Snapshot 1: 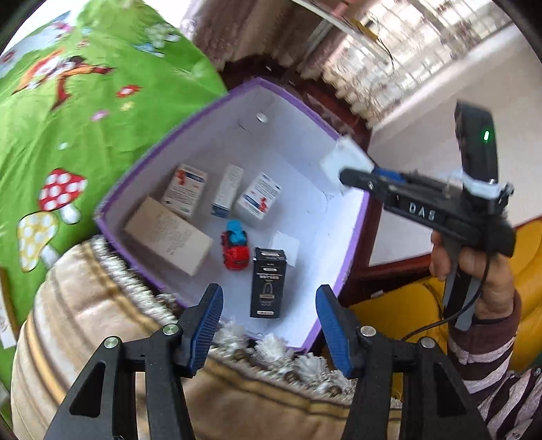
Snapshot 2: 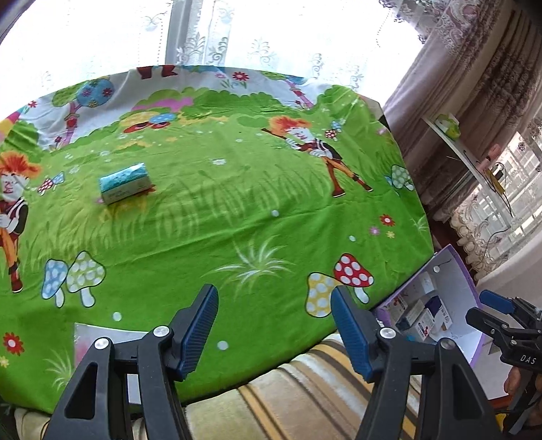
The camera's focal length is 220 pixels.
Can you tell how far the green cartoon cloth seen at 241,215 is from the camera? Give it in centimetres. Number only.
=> 28.4
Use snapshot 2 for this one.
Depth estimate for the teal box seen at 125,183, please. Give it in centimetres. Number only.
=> 23.6
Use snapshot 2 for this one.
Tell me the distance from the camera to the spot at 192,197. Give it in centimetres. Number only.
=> 28.1
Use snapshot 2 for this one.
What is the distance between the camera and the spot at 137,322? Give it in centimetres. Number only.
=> 17.3
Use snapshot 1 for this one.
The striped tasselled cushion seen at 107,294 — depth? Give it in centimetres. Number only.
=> 10.8
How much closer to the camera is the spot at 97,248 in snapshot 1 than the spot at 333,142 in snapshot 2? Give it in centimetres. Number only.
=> 34.3
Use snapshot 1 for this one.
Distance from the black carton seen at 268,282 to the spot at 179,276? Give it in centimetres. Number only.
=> 11.2
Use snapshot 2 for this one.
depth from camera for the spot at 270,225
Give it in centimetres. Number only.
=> 28.8
